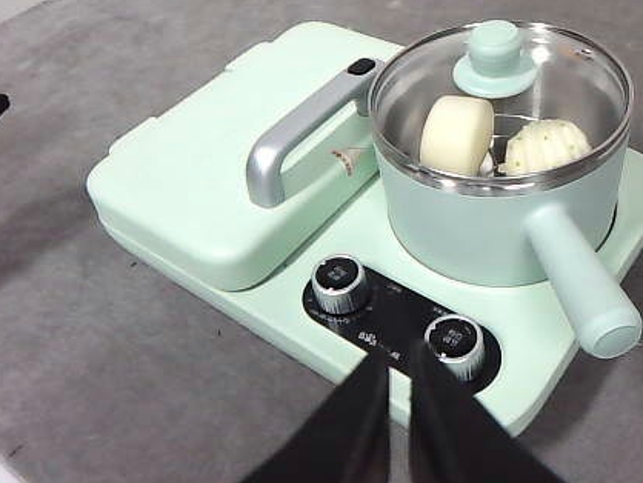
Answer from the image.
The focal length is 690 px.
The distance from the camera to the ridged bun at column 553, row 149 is 40 cm.
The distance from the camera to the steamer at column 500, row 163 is 44 cm.
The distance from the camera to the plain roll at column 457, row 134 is 42 cm.
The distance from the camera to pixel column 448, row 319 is 39 cm.
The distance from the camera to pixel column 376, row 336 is 41 cm.
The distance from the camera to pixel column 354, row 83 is 47 cm.
